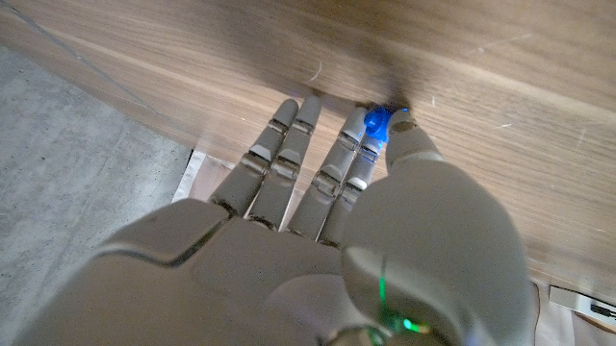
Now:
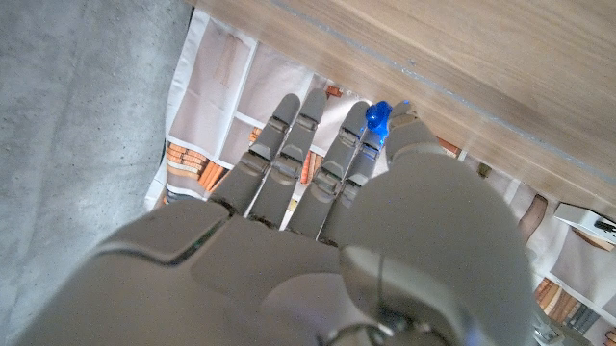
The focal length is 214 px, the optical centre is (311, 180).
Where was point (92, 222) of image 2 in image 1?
out of view
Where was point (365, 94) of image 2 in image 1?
hidden
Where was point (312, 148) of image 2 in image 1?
hidden
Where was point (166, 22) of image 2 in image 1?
[169, 161]
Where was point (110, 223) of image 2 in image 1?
out of view
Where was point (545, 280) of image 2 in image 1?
out of view
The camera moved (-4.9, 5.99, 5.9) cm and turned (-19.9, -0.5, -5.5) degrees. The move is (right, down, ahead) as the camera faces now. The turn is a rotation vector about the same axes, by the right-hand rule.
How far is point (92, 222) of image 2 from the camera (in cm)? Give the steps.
In image 1: out of view, so can't triangulate
Depth ≈ 64.2 cm
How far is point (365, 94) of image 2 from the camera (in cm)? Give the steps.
In image 1: hidden, so can't triangulate
Depth ≈ 57.5 cm
